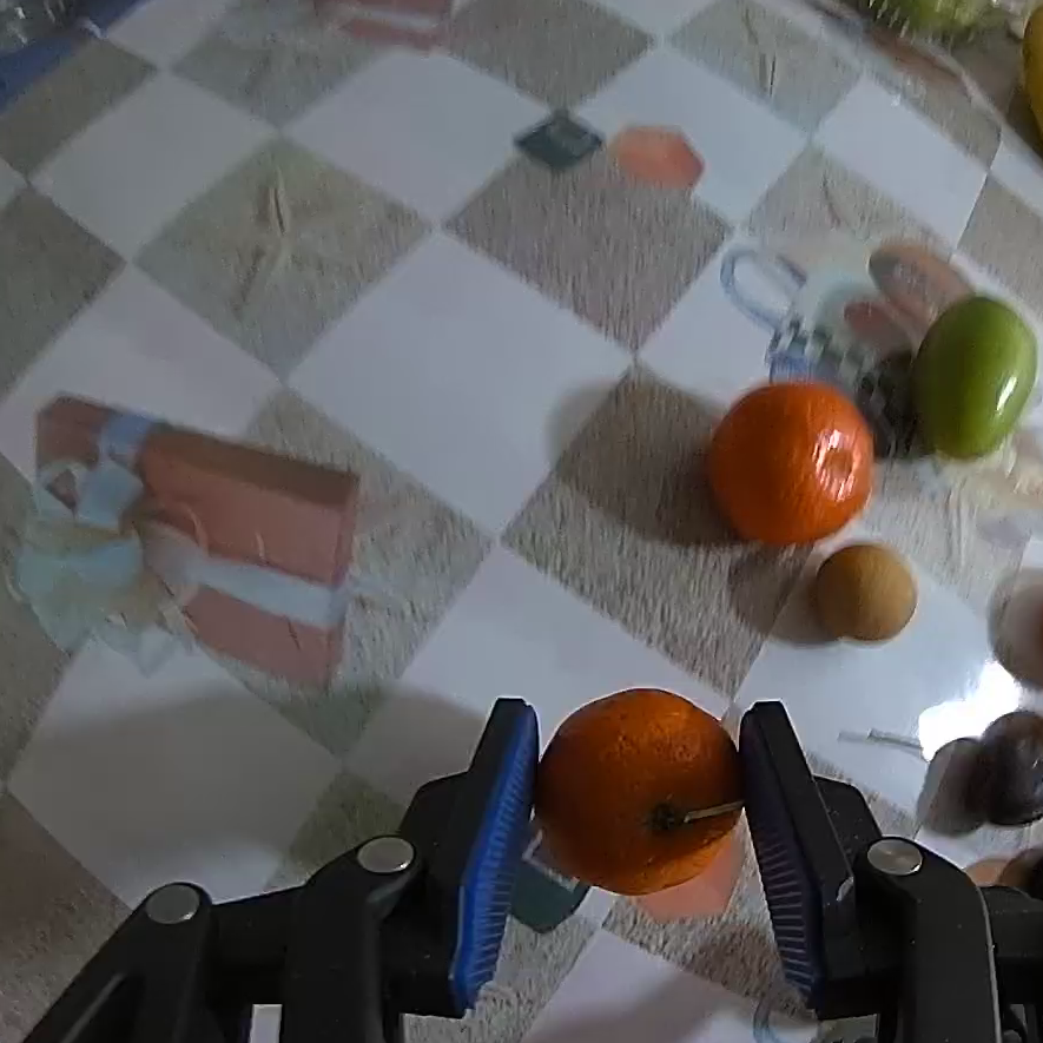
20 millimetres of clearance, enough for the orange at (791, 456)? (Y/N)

N.

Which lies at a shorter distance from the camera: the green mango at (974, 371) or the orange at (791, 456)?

The orange.

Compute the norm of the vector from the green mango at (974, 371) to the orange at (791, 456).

72 millimetres.

